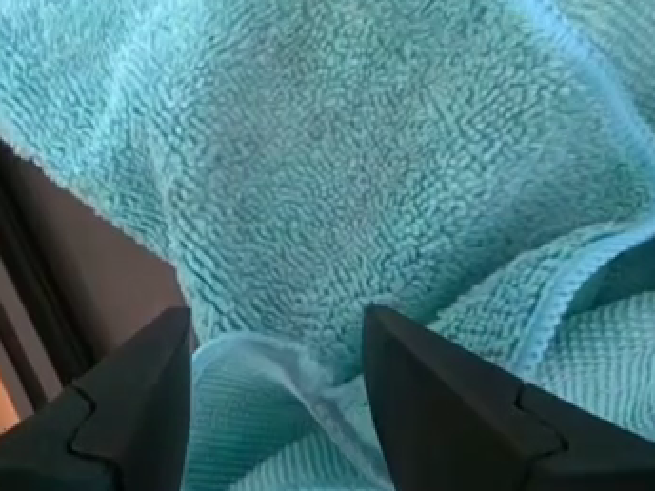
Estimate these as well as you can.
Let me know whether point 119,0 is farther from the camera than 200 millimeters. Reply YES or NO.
NO
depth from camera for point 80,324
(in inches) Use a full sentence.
Point 80,324 sits 6.7 inches from the camera.
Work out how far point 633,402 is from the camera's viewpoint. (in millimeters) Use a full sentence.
Looking through the camera, point 633,402 is about 116 millimeters away.
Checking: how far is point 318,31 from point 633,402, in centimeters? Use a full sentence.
The vector from point 318,31 to point 633,402 has a length of 9.0 centimeters.
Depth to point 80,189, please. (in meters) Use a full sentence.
The camera is separated from point 80,189 by 0.135 meters.
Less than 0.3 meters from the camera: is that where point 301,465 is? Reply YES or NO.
YES
